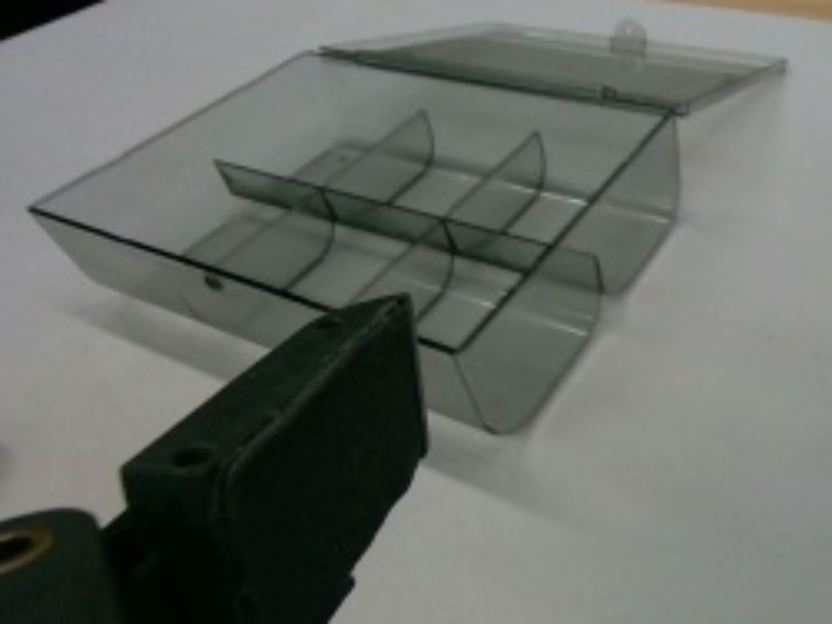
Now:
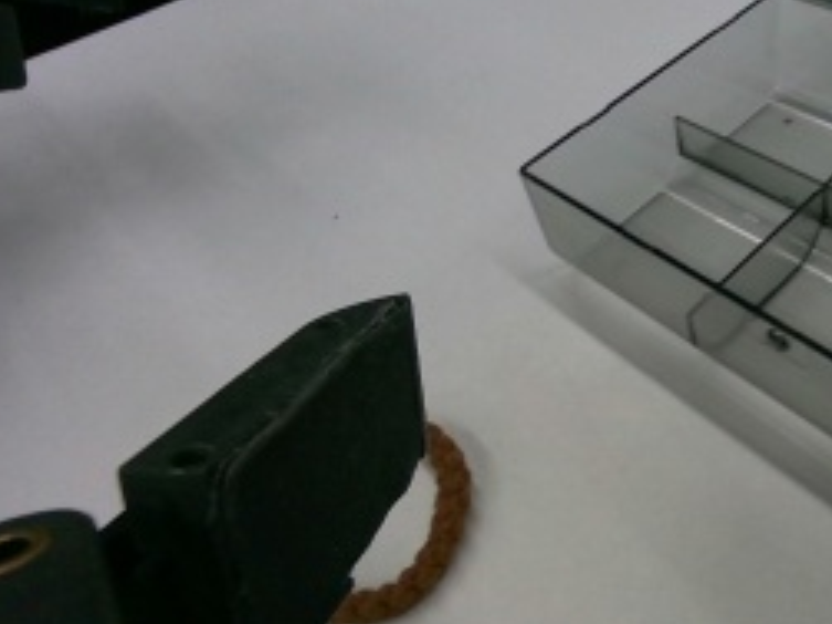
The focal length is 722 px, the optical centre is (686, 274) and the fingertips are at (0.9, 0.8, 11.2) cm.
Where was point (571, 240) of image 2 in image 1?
[116, 270]
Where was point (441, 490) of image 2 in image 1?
out of view
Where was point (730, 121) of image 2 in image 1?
[287, 164]
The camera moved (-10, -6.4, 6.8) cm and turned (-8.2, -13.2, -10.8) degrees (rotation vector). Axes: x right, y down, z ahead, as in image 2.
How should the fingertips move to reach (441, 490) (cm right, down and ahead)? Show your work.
Same point in image 1: out of view, so can't triangulate
Estimated depth ≈ 18.5 cm
Right of the camera = (x - centre x) * depth / focal length = (441 - 686) * 18.5 / 722 = -6.3 cm
Down from the camera = (y - centre y) * depth / focal length = (490 - 274) * 18.5 / 722 = 5.5 cm
Offset = (right, down, depth) - fingertips = (-6.3, 5.5, 18.5) - (0.9, 0.8, 11.2) = (-7.2, 4.7, 7.3) cm
Between the fingers? no
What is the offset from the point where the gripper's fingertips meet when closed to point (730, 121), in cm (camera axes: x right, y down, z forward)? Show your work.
Same point in image 1: (287, 164)
Lens distortion: small
Corrected for the turn = (287, 164) rotated by (8.2, 13.2, 10.8) degrees = (506, 15)
Shift in x = 506 - 730 = -224 px
Pixels from centre = 506 - 686 = -180 px
Depth = (focal length * move right - pixels from centre * move ahead) / shift = (722 * (-10) - (-180) * 6.8) / (-224) = (-7220 - (-1224)) / (-224) = -5996 / (-224) = 26.8 cm
Right of the camera = (x - centre x) * depth / focal length = (730 - 686) * 26.8 / 722 = 1.6 cm
Down from the camera = (y - centre y) * depth / focal length = (121 - 274) * 26.8 / 722 = -5.7 cm
Offset = (right, down, depth) - fingertips = (1.6, -5.7, 26.8) - (0.9, 0.8, 11.2) = (0.7, -6.5, 15.6) cm
Between the fingers? no
